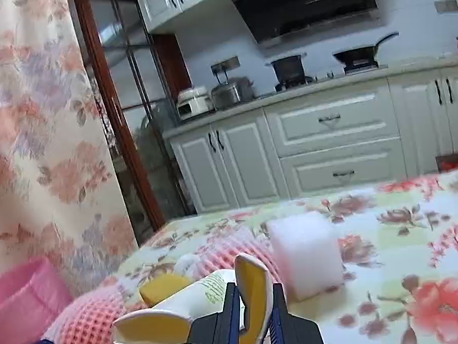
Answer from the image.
Operator: Edge to edge, how wide is the white foam block seen at 304,241?
A) 5.7 cm B) 12.0 cm
Robot: A
Operator: How distant is the pink bin seen at 9,314 from the white foam block seen at 304,241?
A) 41.4 cm B) 27.1 cm
Robot: A
